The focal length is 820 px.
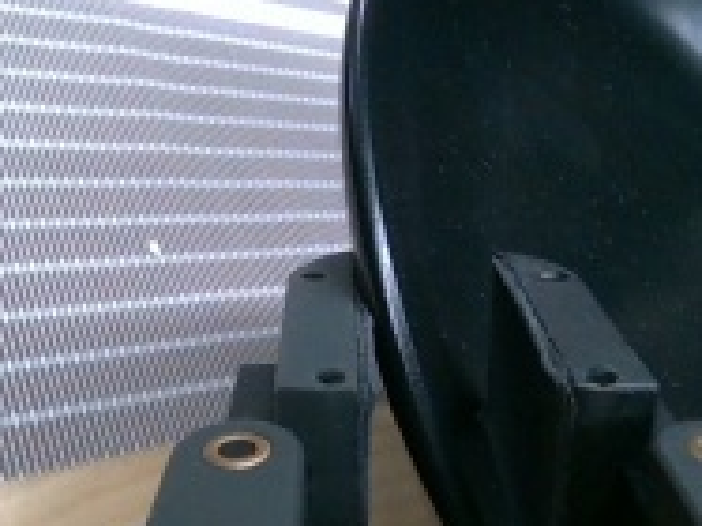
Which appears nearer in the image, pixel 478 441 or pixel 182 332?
pixel 478 441

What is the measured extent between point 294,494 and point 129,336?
0.149 meters

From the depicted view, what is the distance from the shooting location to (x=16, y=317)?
0.624ft

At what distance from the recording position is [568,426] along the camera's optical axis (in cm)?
7.3

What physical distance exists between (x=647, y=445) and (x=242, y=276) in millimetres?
174

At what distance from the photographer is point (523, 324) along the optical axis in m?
0.087

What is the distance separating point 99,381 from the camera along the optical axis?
0.635 ft

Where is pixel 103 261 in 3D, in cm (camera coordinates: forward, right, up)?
(21.2, -6.4, 0.0)

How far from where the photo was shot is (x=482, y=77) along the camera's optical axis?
16.9 cm

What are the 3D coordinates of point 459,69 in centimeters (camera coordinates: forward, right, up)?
(16.4, 2.2, 3.9)

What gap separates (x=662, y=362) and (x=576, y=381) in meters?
0.119

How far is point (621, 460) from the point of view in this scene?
0.242 ft

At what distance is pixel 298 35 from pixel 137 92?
0.089 meters

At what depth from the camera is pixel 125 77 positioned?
25.2 cm

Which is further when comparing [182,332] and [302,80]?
[302,80]

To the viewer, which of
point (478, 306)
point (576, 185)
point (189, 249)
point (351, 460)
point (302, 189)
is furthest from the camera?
point (302, 189)

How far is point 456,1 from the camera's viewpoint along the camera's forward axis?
0.167m

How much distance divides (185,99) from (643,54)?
5.46 inches

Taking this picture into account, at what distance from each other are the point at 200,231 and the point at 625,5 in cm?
12.8

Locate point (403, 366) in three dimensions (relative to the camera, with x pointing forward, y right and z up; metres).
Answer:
(0.089, 0.006, -0.011)

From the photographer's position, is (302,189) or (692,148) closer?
(692,148)

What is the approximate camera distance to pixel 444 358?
0.103 meters

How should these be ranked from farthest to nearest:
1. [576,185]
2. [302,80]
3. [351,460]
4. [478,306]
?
[302,80] > [576,185] > [478,306] > [351,460]
